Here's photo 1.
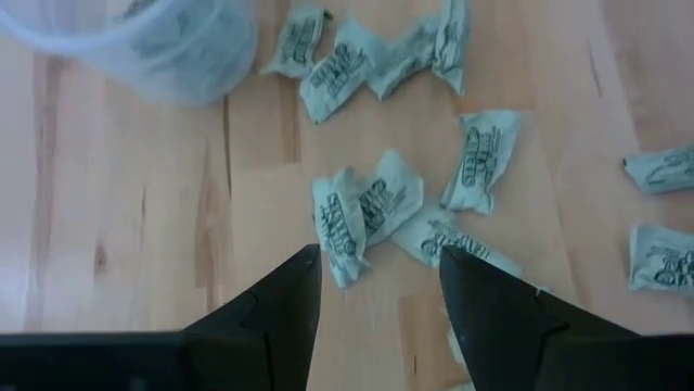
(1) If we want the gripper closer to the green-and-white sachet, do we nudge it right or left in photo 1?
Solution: Right
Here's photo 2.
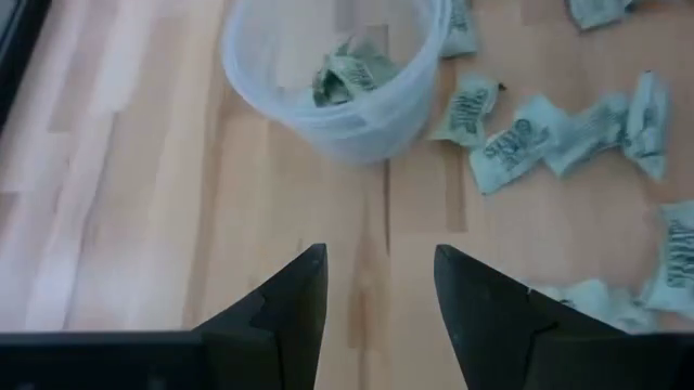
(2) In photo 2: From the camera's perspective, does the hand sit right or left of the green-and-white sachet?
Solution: Left
